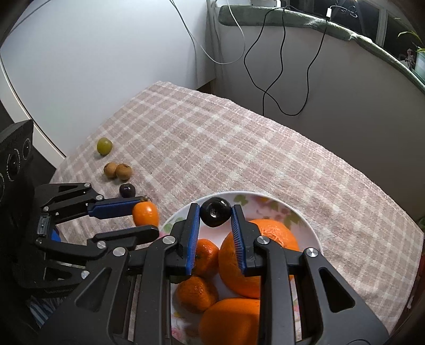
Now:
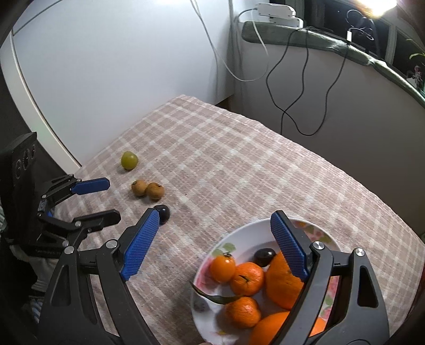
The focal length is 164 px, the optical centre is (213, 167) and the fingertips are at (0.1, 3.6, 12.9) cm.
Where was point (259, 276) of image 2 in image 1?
[210, 254]
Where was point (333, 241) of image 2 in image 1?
[305, 223]
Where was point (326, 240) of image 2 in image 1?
[294, 220]
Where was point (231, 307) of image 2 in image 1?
[181, 287]
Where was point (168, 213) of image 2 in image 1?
[133, 191]
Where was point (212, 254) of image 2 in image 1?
[163, 229]
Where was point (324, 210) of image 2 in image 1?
[297, 186]
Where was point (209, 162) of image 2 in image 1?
[175, 141]
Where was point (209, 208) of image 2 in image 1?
[171, 185]
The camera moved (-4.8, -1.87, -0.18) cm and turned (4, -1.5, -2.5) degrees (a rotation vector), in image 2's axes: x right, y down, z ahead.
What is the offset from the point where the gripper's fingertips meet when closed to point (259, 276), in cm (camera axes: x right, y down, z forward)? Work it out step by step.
Match in image 1: (210, 254)
Lens distortion: too large to triangulate
Depth ≈ 13.0 cm
Right of the camera ≈ 4.5 cm
Down from the camera ≈ 10.7 cm
From the fingertips = (right, down, depth) - fingertips = (4.5, 10.7, 13.0) - (0.1, 3.6, 12.9) = (4.4, 7.1, 0.1) cm
Would closing now pinch that exact spot? no
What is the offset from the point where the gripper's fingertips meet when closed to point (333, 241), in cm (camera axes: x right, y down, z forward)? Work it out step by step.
Match in image 1: (305, 223)
Lens distortion: too large to triangulate
Depth ≈ 13.9 cm
Right of the camera ≈ 14.2 cm
Down from the camera ≈ 8.7 cm
From the fingertips = (right, down, depth) - fingertips = (14.2, 8.7, 13.9) - (0.1, 3.6, 12.9) = (14.1, 5.1, 1.0) cm
Would closing now pinch that exact spot? no
